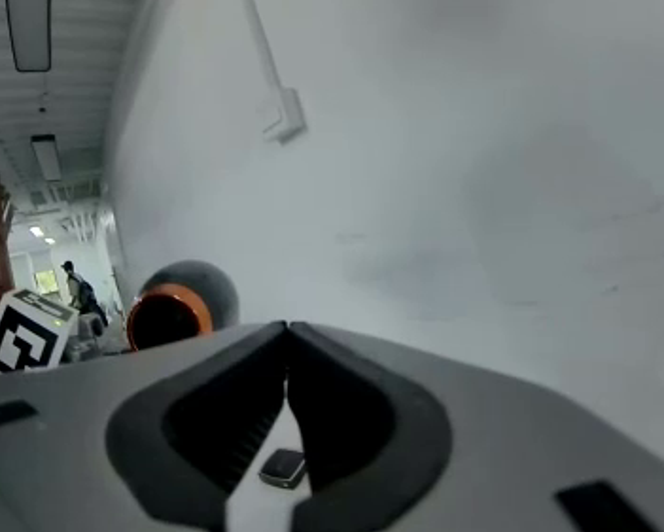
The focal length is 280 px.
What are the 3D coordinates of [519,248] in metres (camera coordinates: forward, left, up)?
(0.346, -0.240, 0.010)

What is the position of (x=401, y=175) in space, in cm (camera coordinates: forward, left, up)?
(41.0, -10.7, 13.1)

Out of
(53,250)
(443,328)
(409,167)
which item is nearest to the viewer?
(409,167)

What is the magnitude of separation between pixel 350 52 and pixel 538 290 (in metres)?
0.443

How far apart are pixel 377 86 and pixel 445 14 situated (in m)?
0.143

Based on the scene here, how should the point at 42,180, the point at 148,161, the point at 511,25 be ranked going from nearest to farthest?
the point at 511,25, the point at 148,161, the point at 42,180

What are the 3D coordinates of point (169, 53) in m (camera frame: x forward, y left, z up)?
(0.765, 0.616, 0.773)

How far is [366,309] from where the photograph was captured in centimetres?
55.8

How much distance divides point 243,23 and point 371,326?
732mm

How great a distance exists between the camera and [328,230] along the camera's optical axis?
549mm

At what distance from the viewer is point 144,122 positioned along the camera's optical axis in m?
1.124

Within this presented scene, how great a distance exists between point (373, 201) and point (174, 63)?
3.043 ft

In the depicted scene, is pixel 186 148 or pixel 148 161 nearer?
pixel 186 148

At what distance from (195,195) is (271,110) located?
573mm

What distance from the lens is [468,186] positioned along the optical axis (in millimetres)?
357

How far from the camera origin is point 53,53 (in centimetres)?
94.3

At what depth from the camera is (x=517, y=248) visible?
0.348 meters

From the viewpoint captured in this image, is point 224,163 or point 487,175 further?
point 224,163

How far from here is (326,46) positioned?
39.2 cm

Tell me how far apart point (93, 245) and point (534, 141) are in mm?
6936

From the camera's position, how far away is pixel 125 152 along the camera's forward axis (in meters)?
1.568

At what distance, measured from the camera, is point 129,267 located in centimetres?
237.5

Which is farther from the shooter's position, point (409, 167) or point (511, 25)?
point (409, 167)
